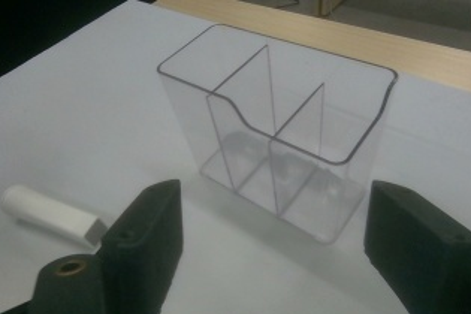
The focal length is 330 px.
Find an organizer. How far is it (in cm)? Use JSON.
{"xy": [278, 102], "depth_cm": 23.5}
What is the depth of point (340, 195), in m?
0.172
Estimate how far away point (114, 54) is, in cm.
41.9
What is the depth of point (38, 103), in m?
0.373
